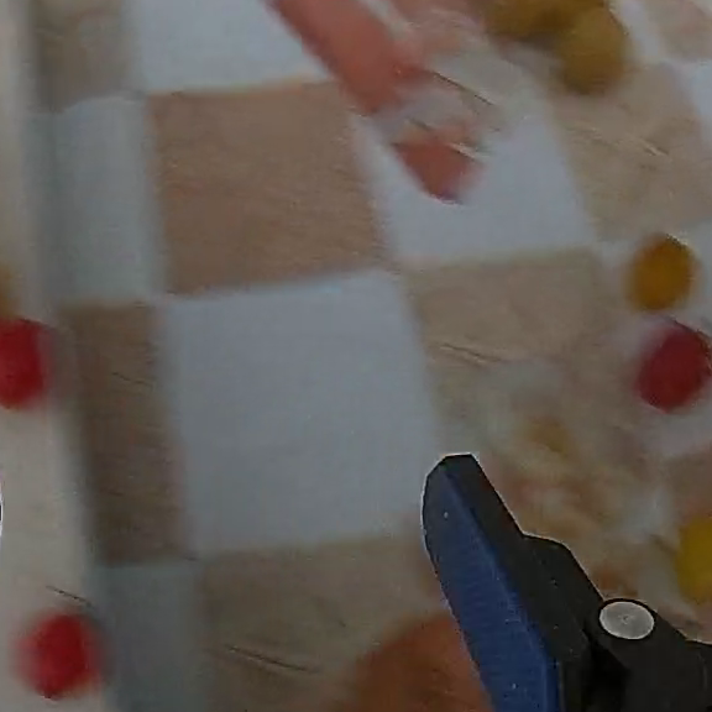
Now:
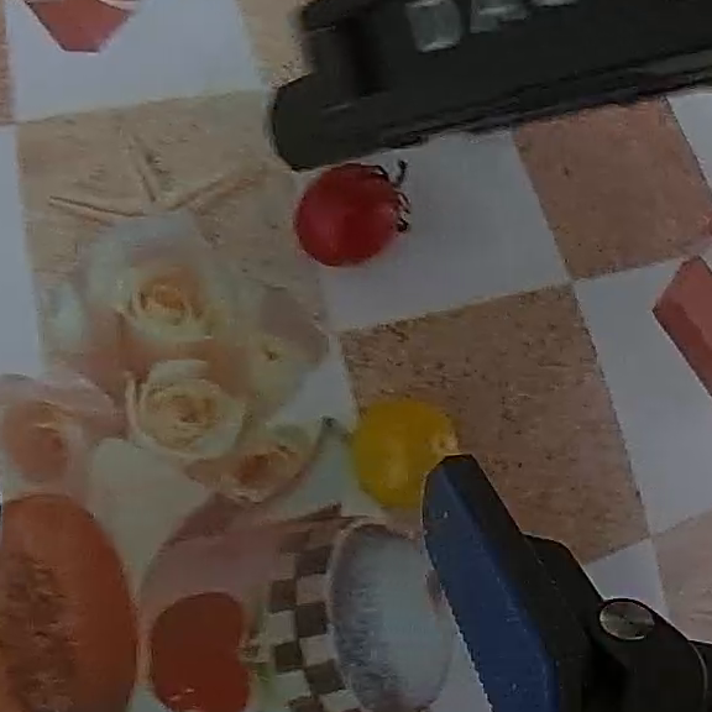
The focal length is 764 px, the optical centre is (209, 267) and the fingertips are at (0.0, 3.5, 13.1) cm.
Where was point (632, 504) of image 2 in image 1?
out of view
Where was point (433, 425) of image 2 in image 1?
out of view
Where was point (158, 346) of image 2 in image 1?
[537, 480]
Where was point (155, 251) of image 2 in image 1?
[529, 396]
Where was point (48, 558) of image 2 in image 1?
[447, 664]
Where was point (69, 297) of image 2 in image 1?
[466, 437]
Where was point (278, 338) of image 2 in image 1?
[620, 469]
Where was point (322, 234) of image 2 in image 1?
[648, 379]
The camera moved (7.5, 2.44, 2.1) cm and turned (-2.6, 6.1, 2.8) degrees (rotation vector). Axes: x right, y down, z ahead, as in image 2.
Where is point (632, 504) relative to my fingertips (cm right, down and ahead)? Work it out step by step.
In image 1: out of view, so can't triangulate
Estimated depth ≈ 15.3 cm
Right of the camera ≈ 9.9 cm
Down from the camera ≈ 5.6 cm
Offset = (right, down, depth) - fingertips = (9.9, 5.6, 15.3) - (0.0, 3.5, 13.1) = (9.9, 2.1, 2.2) cm
Between the fingers? no
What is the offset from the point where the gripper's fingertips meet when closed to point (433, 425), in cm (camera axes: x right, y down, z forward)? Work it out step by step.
In image 1: out of view, so can't triangulate
Estimated depth ≈ 14.2 cm
Right of the camera ≈ 4.3 cm
Down from the camera ≈ 3.1 cm
Offset = (right, down, depth) - fingertips = (4.3, 3.1, 14.2) - (0.0, 3.5, 13.1) = (4.3, -0.4, 1.1) cm
Between the fingers? maybe
